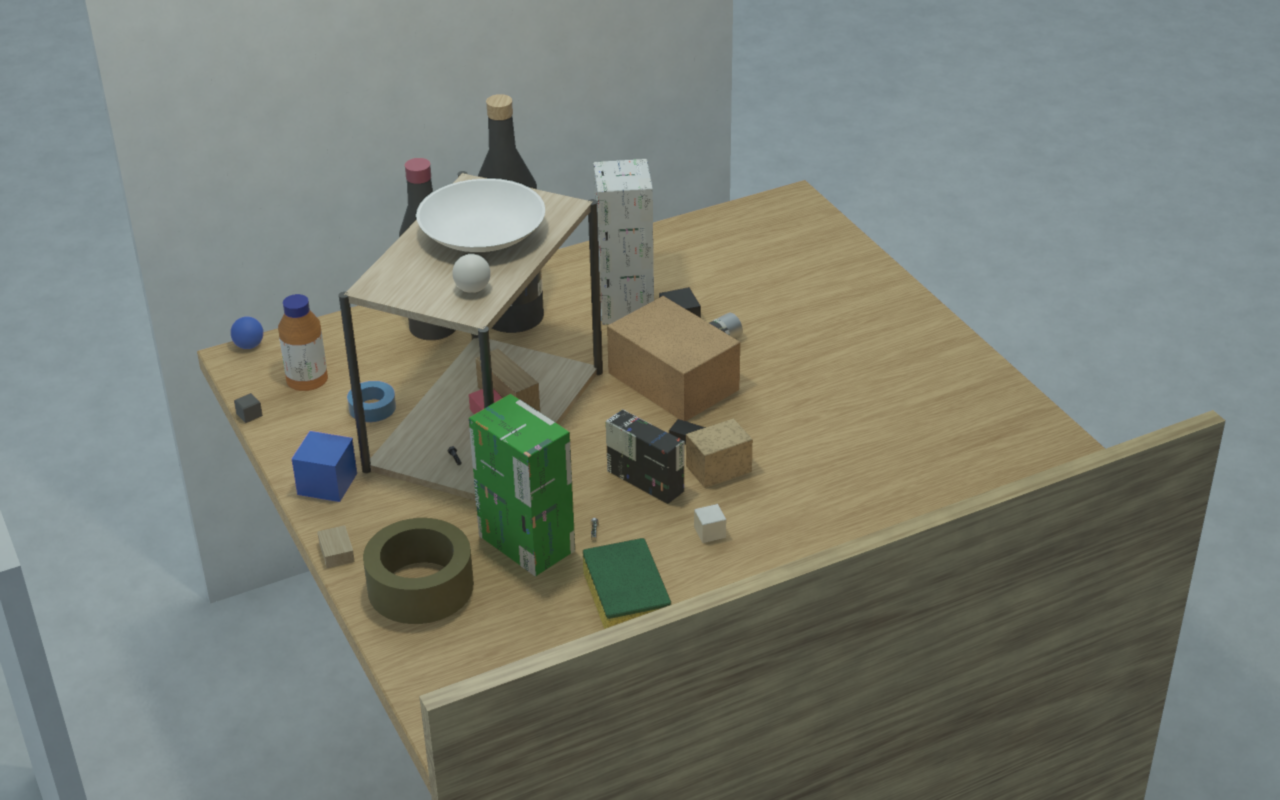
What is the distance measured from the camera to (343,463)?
2.108m

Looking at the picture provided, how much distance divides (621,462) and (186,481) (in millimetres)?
877

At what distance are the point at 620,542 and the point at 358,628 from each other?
0.930 ft

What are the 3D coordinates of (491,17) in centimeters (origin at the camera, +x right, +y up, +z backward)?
(-19.7, 50.7, -254.9)

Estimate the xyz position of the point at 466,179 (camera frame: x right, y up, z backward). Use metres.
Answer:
(-0.198, 0.252, -2.196)

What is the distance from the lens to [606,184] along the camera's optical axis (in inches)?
89.46

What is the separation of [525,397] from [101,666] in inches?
37.60

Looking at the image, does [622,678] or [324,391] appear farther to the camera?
[324,391]

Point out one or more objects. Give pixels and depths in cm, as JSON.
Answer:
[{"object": "ball", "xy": [471, 273], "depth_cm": 198.6}]

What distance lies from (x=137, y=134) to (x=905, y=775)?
122.3 cm

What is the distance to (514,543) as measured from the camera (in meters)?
2.015

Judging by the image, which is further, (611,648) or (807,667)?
(807,667)

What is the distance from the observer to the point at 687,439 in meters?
2.127

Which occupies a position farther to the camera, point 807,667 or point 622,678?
point 807,667

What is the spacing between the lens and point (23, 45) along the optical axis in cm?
434.7

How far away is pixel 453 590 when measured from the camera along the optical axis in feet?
6.414

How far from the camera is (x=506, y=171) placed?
2245 mm

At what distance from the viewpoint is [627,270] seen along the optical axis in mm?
2331
